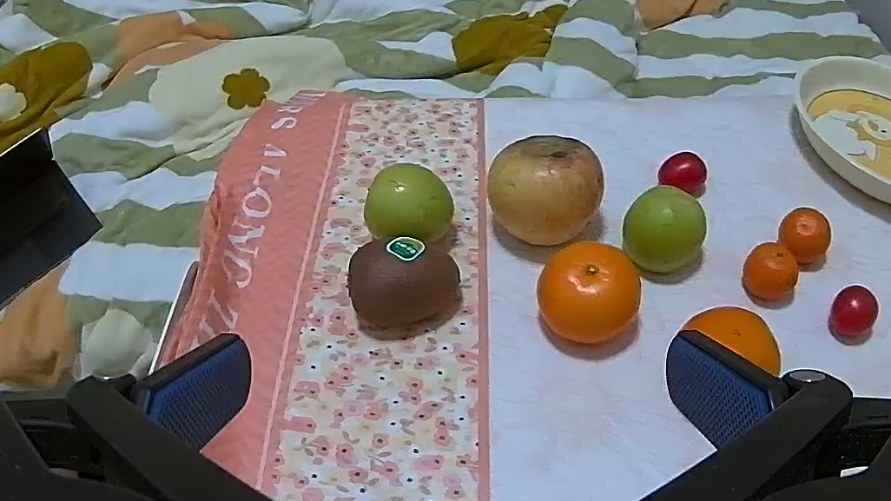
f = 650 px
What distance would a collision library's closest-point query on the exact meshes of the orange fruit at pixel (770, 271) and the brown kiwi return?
around 17.6 cm

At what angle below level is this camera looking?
around 48°

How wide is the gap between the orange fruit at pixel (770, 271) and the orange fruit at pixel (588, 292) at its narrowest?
around 8.0 cm

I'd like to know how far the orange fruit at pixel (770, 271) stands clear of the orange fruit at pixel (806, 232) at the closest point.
around 2.0 cm

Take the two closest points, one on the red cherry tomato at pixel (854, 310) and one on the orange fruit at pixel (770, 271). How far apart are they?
around 2.8 cm

